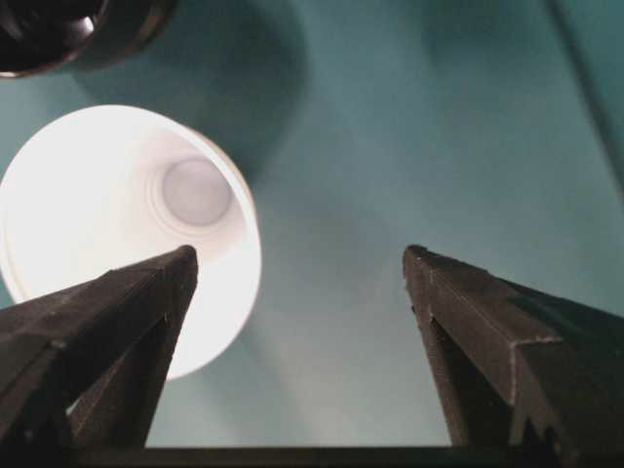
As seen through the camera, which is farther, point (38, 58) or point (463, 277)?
point (38, 58)

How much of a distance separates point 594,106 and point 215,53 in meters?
0.142

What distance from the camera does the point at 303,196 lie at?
0.242 m

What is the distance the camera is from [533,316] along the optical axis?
7.8cm

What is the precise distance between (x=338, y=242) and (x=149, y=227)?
0.075 metres

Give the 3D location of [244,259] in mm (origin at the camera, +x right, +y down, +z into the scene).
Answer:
(-32, -1, 241)

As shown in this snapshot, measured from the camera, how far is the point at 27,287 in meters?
0.185

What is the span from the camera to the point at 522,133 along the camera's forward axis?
0.228m

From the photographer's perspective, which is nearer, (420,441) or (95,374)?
(95,374)

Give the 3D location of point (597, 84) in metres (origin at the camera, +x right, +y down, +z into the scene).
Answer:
(0.100, -0.065, 0.221)

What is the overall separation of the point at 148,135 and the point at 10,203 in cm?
5.0

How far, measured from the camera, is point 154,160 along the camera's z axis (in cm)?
22.8

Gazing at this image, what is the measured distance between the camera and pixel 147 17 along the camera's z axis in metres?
0.199

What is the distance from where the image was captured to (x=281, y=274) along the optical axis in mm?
252

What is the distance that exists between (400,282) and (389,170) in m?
0.046

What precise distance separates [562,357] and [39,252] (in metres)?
0.168

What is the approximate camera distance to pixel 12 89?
23.9cm

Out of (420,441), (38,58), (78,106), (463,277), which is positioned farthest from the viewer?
(420,441)

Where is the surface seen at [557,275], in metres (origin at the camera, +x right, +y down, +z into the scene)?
(0.093, 0.005, 0.243)

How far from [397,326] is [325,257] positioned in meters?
0.042

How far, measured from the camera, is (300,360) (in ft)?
0.866

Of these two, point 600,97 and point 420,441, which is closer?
point 600,97

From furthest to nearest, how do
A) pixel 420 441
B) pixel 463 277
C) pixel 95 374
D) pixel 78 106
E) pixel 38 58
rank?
1. pixel 420 441
2. pixel 78 106
3. pixel 38 58
4. pixel 463 277
5. pixel 95 374
